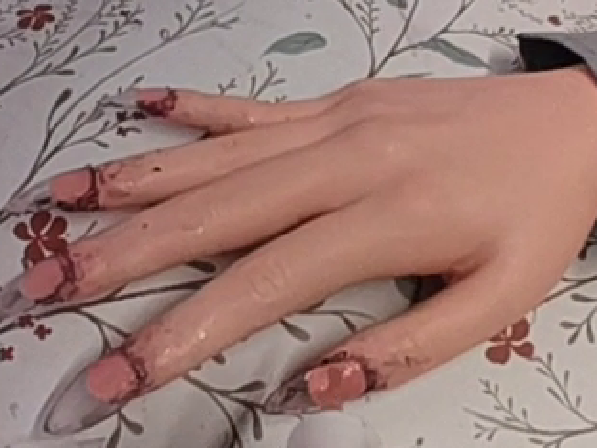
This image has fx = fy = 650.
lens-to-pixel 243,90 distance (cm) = 21.0
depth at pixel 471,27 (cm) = 26.4
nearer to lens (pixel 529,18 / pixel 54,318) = pixel 54,318
